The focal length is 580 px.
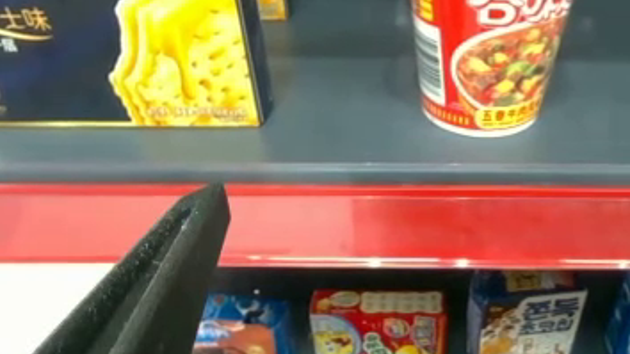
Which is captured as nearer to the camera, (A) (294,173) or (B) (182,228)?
(B) (182,228)

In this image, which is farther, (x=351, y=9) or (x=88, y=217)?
(x=351, y=9)

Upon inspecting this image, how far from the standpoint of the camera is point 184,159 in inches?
12.28

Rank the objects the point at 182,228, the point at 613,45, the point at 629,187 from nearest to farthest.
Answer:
the point at 182,228 < the point at 629,187 < the point at 613,45

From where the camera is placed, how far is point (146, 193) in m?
0.30

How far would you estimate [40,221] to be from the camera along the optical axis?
31.6 cm

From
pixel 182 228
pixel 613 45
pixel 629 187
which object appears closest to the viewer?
pixel 182 228

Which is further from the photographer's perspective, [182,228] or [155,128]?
[155,128]

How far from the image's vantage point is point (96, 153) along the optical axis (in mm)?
324

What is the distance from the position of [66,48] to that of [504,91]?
0.723 ft

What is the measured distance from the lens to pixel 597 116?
307mm

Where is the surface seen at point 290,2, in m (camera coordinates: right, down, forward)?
(-0.016, -0.135, 0.479)

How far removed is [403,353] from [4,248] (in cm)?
45.8

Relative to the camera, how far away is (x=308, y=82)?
369mm

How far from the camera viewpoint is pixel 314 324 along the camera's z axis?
0.65m

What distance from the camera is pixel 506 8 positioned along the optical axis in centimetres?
25.7

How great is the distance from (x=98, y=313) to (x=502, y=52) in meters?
0.23

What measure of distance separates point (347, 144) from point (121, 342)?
0.748ft

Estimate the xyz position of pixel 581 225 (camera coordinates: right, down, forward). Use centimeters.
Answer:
(13.0, 2.3, 26.8)

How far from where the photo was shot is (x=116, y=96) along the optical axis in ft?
1.10

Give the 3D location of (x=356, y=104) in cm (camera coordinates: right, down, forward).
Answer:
(2.5, -4.2, 34.2)

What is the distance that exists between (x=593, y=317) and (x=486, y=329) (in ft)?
0.69
